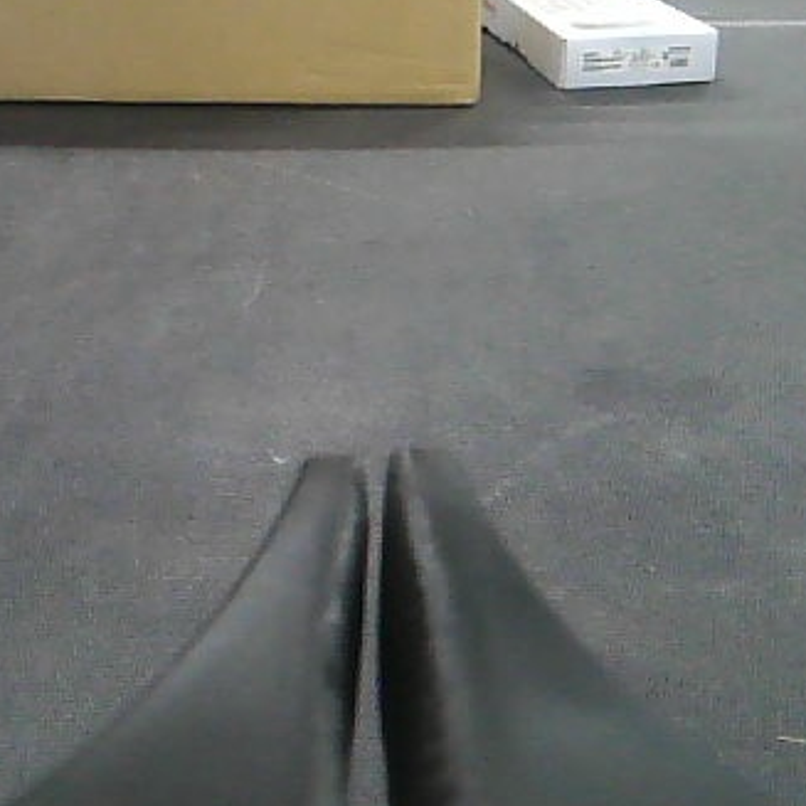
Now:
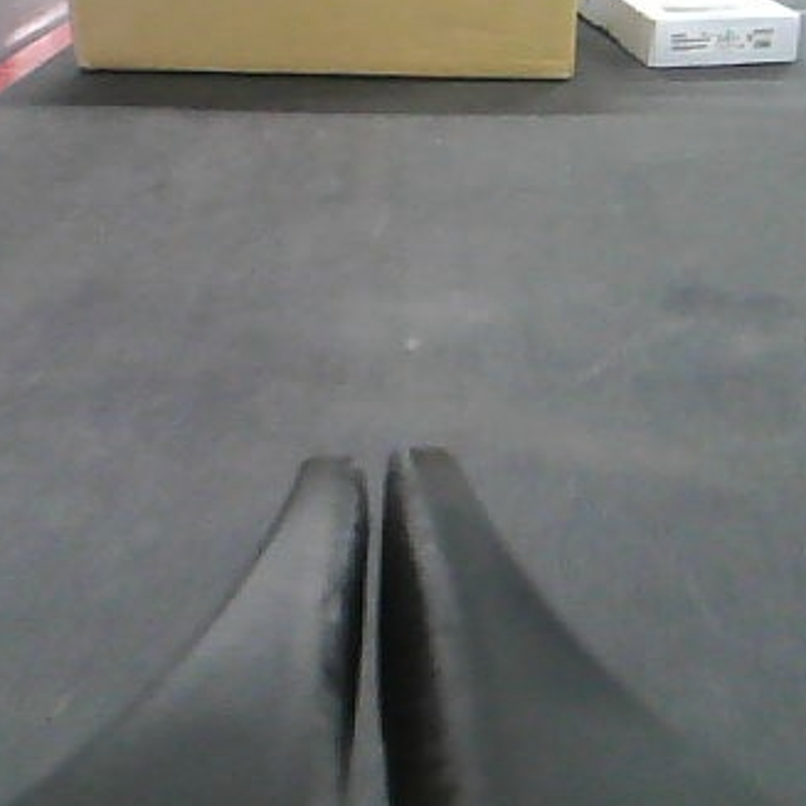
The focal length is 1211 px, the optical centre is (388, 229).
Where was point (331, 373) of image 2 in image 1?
[178, 505]
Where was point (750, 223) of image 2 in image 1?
[674, 281]
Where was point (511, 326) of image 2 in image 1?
[400, 429]
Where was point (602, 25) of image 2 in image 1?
[509, 41]
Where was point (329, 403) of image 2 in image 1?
[170, 550]
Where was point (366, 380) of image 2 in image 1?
[219, 515]
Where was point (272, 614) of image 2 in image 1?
on the gripper
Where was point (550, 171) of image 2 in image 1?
[451, 218]
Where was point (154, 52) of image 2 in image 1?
[12, 81]
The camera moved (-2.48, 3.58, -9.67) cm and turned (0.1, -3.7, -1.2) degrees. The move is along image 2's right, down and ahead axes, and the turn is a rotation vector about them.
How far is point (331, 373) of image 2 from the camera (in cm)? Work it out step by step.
Same point in image 1: (178, 505)
Lens distortion: small
Corrected for the turn = (178, 505) rotated by (-0.1, 3.7, 1.2) degrees = (252, 501)
Shift in y = 501 − 373 = 128 px
Pixels from centre = 501 − 229 = 272 px
Depth = (focal length × move down − pixels from centre × move ahead) ÷ shift = (1211 × 3.58 − 272 × (-9.67)) ÷ 128 = (4335.38 − (-2630.24)) ÷ 128 = 6965.62 ÷ 128 = 54.4 cm
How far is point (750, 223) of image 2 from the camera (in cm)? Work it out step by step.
Same point in image 1: (674, 281)
Lens distortion: small
Corrected for the turn = (674, 281) rotated by (-0.1, 3.7, 1.2) degrees = (757, 291)
Shift in y = 291 − 223 = 68 px
Pixels from centre = 291 − 229 = 62 px
Depth = (focal length × move down − pixels from centre × move ahead) ÷ shift = (1211 × 3.58 − 62 × (-9.67)) ÷ 68 = (4335.38 − (-599.54)) ÷ 68 = 4934.92 ÷ 68 = 72.6 cm
